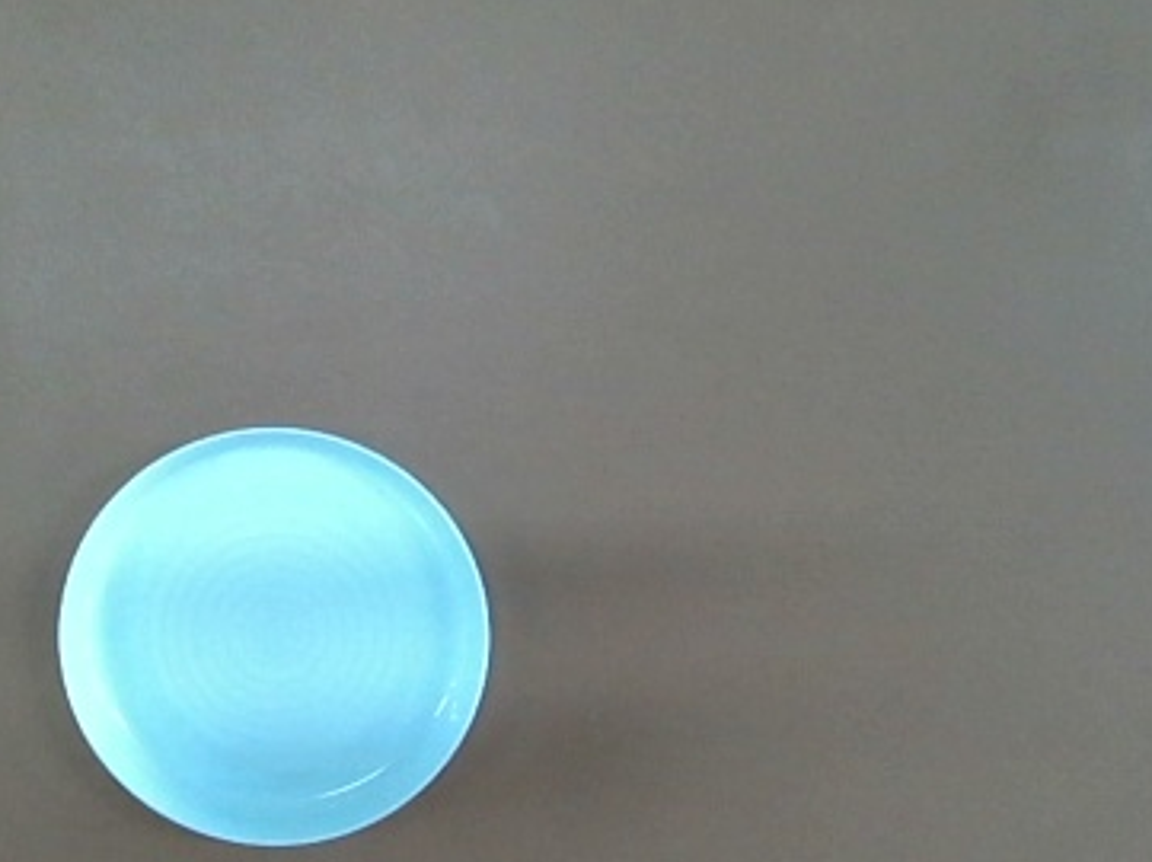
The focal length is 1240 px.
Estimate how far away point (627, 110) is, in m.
0.523
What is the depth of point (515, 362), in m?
0.537
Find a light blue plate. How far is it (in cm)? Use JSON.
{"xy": [276, 620], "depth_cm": 54.5}
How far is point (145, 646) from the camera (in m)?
0.542
